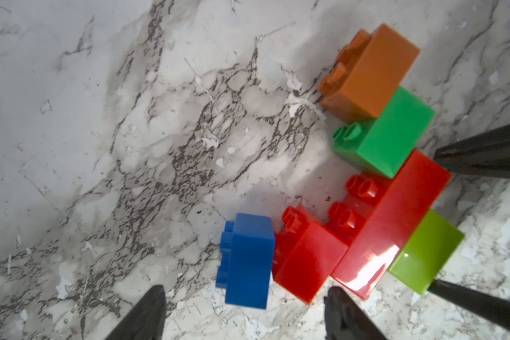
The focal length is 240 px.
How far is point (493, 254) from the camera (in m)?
0.13
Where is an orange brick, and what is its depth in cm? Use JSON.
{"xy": [362, 82], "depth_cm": 9.8}
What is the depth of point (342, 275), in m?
0.11
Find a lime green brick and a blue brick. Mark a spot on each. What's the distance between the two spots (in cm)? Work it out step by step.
Lime green brick: at (435, 239), depth ≈ 10.7 cm
Blue brick: at (248, 239), depth ≈ 10.1 cm
Gap in the image plane ≈ 8.4 cm
Depth gap = 10.7 − 10.1 = 0.6 cm
Straight-line distance = √(gap in the image plane² + depth gap²) = √(8.4² + 0.6²) = 8.4 cm
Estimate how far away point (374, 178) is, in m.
0.12
